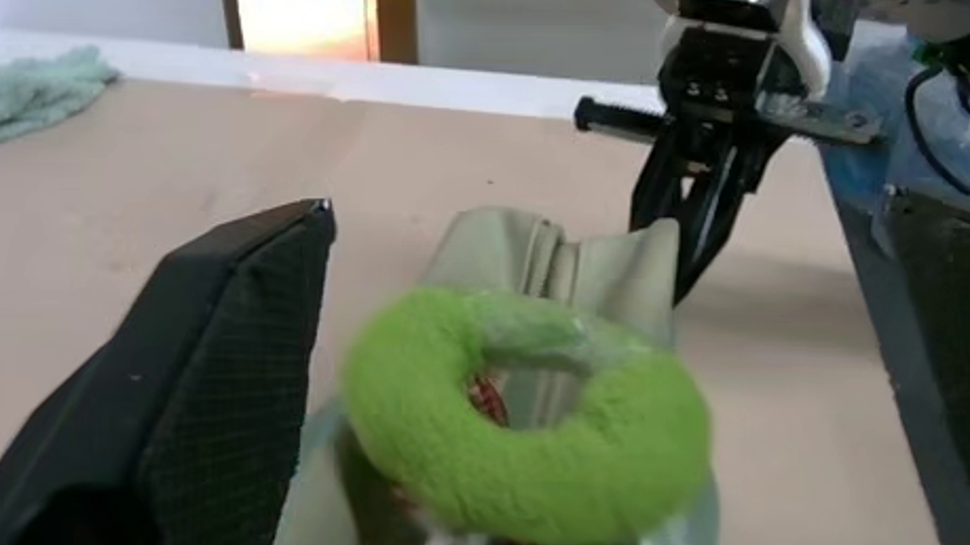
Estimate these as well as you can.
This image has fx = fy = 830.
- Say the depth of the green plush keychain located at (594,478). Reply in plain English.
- The photo places the green plush keychain located at (594,478) at a depth of 6.6 inches.
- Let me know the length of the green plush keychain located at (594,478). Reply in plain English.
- The longest measurement of the green plush keychain located at (594,478) is around 3.3 inches.
